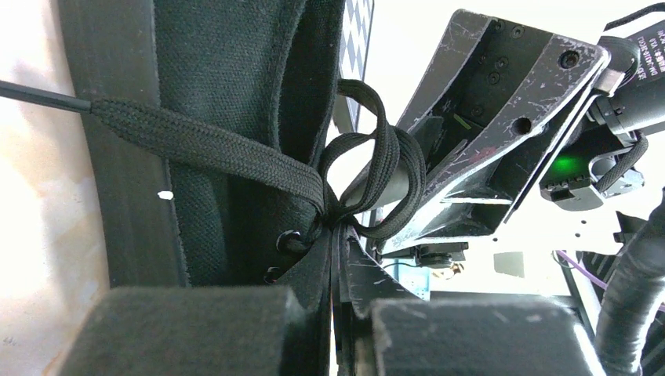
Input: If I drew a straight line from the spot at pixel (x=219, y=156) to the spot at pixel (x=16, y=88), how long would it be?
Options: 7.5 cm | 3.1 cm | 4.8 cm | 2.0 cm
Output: 4.8 cm
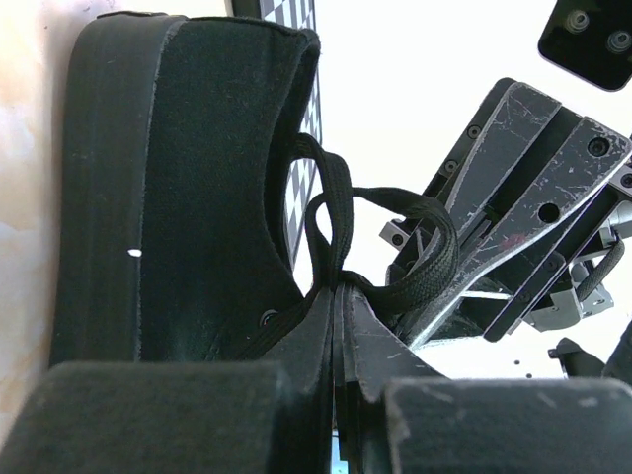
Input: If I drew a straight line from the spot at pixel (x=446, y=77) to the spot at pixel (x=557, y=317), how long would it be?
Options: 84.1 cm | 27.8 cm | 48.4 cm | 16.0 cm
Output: 48.4 cm
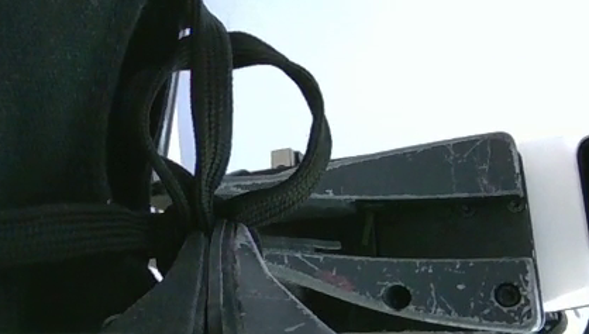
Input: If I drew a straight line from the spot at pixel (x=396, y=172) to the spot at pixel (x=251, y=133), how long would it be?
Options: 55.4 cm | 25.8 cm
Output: 55.4 cm
